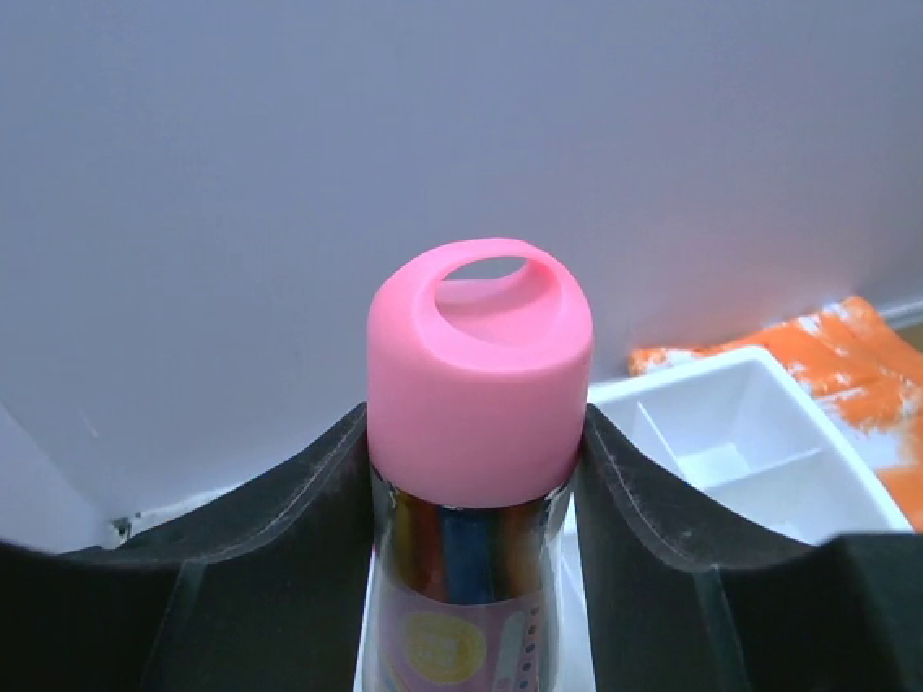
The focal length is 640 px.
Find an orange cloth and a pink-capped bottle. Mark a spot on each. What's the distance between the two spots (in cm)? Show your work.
Orange cloth: pixel (894, 400), depth ≈ 54.7 cm
Pink-capped bottle: pixel (478, 363), depth ≈ 10.2 cm
Offset across the image ≈ 34.4 cm
Depth offset = 54.7 - 10.2 = 44.5 cm
Distance = √(offset across the image² + depth offset²) = √(34.4² + 44.5²) = 56.2 cm
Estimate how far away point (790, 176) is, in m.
0.562
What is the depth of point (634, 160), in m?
0.506
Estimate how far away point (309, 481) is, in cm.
9.7
